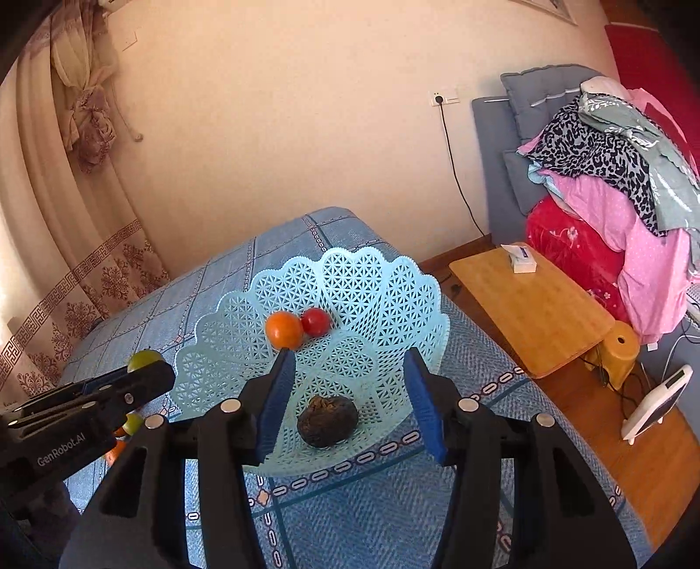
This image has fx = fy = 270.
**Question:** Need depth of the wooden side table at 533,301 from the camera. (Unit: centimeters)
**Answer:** Around 71.9 centimeters.

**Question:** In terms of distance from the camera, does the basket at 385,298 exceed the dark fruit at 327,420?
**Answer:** Yes.

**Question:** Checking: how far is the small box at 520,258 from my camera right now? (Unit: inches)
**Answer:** Around 32.6 inches.

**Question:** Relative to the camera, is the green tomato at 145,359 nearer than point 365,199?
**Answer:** Yes.

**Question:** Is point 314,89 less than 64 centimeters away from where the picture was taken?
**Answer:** No.

